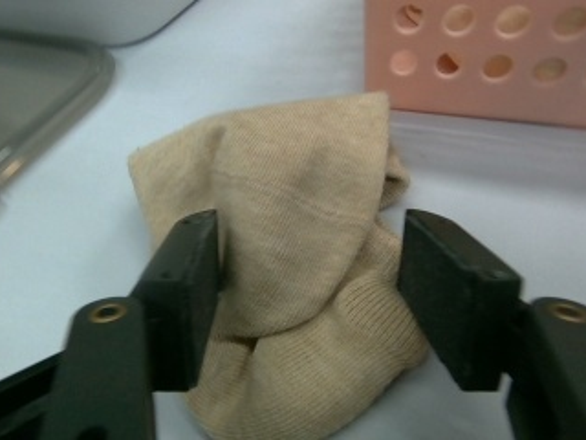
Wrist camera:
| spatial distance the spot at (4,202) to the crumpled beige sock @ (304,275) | 12.5cm |
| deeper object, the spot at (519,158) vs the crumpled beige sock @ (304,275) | the spot at (519,158) |
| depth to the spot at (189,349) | 6.6cm |
